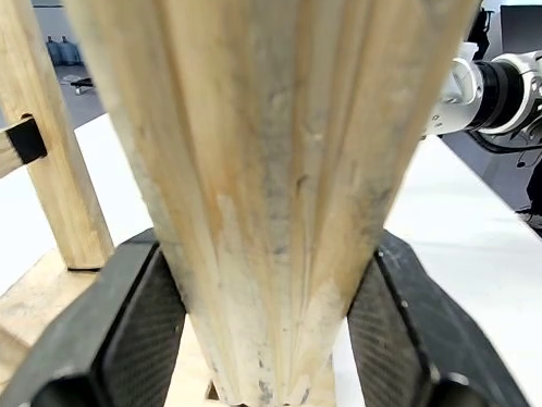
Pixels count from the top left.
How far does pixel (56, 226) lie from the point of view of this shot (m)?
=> 0.257m from the camera.
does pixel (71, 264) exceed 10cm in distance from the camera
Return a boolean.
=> True
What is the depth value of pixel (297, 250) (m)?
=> Approximately 0.065m.
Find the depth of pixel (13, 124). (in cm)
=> Its depth is about 20.9cm.
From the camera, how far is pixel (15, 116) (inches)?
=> I'd say 8.7in.
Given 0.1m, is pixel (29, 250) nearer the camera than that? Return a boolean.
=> False
